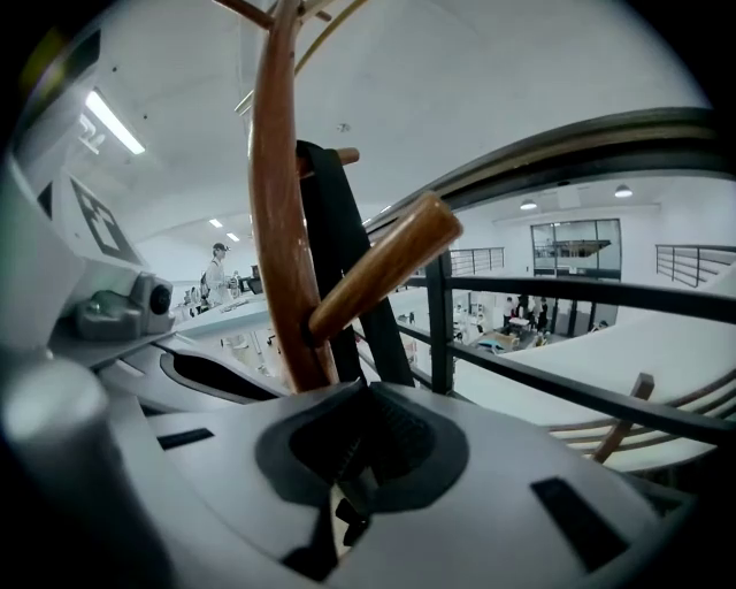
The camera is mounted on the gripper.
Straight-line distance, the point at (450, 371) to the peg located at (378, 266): 0.527 meters.
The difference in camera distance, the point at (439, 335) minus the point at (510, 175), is 0.256 meters.
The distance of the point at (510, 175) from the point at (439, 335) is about 0.399 meters.
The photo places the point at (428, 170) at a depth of 3.086 meters.
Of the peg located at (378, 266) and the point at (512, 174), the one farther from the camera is the point at (512, 174).
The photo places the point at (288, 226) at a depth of 0.085 meters.
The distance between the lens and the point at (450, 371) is 0.468 meters.
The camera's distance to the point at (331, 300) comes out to 0.093 meters.
